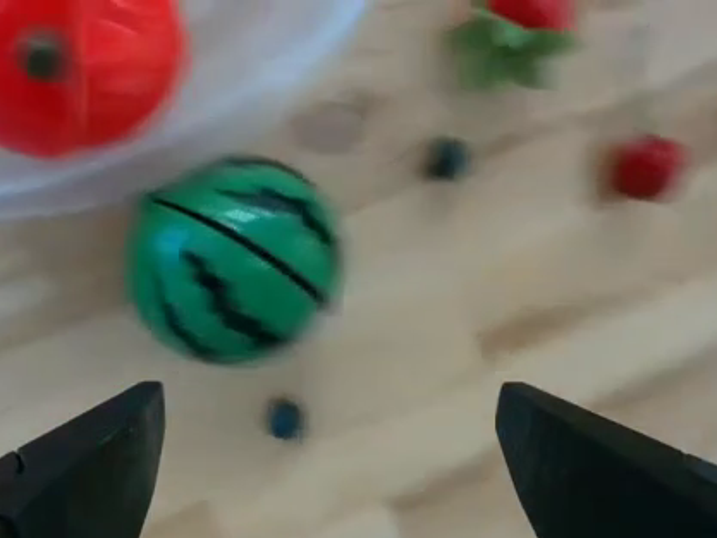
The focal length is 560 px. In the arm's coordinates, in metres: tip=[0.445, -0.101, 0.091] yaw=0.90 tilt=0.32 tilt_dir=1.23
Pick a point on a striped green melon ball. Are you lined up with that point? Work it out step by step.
Striped green melon ball: pixel (234, 258)
Spot straight below the gripper: (267, 331)
Error right in the picture ≈ -0.009 m
Error up in the picture ≈ 0.022 m
Picture right, in the arm's axes = (cos(yaw), sin(yaw)) = (cos(0.90), sin(0.90)) = (0.622, 0.783)
Picture up, in the arm's axes = (-sin(yaw), cos(yaw)) = (-0.783, 0.622)
Move = error right * picture right + error up * picture up = -0.009 * (0.622, 0.783) + 0.022 * (-0.783, 0.622) = (-0.023, 0.007) m
New position = tip + move = (0.445, -0.101) + (-0.023, 0.007) = (0.422, -0.094) m
Distance to move = sqrt((-0.023)^2 + 0.007^2) = 0.024 m
Lined up (within 0.02 m)? 0.024 >= 0.02, so no
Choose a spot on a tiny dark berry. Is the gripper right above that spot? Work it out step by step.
Tiny dark berry: pixel (284, 418)
Spot straight below the gripper: (267, 331)
Error right in the picture ≈ 0.017 m
Error up in the picture ≈ -0.047 m
Picture right, in the arm's axes = (cos(yaw), sin(yaw)) = (cos(0.90), sin(0.90)) = (0.622, 0.783)
Picture up, in the arm's axes = (-sin(yaw), cos(yaw)) = (-0.783, 0.622)
Move = error right * picture right + error up * picture up = 0.017 * (0.622, 0.783) + (-0.047) * (-0.783, 0.622) = (0.047, -0.016) m
New position = tip + move = (0.445, -0.101) + (0.047, -0.016) = (0.492, -0.117) m
Distance to move = sqrt(0.047^2 + (-0.016)^2) = 0.050 m
Lined up (within 0.02 m)? 0.050 >= 0.02, so no
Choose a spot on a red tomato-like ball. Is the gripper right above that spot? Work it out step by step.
Red tomato-like ball: pixel (47, 64)
Spot straight below the gripper: (267, 331)
Error right in the picture ≈ -0.053 m
Error up in the picture ≈ 0.072 m
Picture right, in the arm's axes = (cos(yaw), sin(yaw)) = (cos(0.90), sin(0.90)) = (0.622, 0.783)
Picture up, in the arm's axes = (-sin(yaw), cos(yaw)) = (-0.783, 0.622)
Move = error right * picture right + error up * picture up = -0.053 * (0.622, 0.783) + 0.072 * (-0.783, 0.622) = (-0.089, 0.003) m
New position = tip + move = (0.445, -0.101) + (-0.089, 0.003) = (0.356, -0.098) m
Distance to move = sqrt((-0.089)^2 + 0.003^2) = 0.089 m
Lined up (within 0.02 m)? 0.089 >= 0.02, so no
